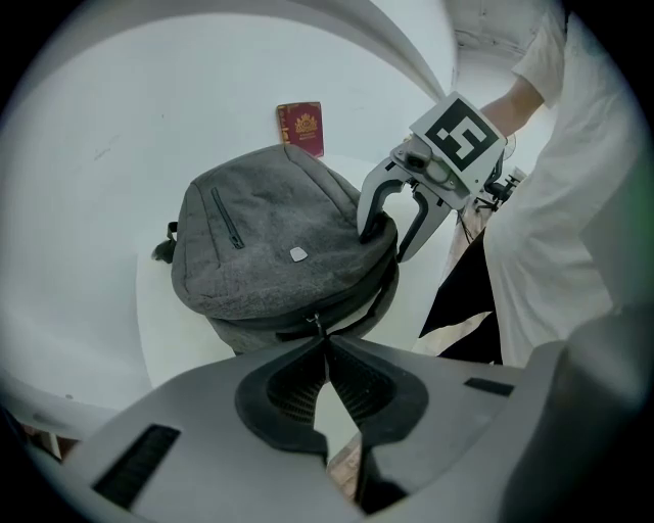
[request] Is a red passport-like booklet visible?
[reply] yes
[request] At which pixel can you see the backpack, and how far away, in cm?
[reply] (275, 245), 20.8 centimeters
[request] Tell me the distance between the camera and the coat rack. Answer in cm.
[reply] no coat rack visible
